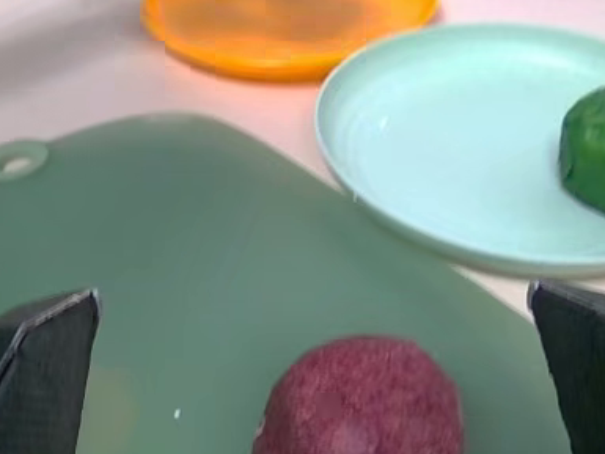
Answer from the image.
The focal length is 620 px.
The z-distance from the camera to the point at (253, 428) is 205 millimetres.
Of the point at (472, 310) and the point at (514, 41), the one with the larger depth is the point at (514, 41).
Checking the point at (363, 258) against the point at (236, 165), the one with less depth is the point at (363, 258).
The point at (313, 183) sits 302 millimetres from the camera.
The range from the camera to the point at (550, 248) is 265 millimetres.
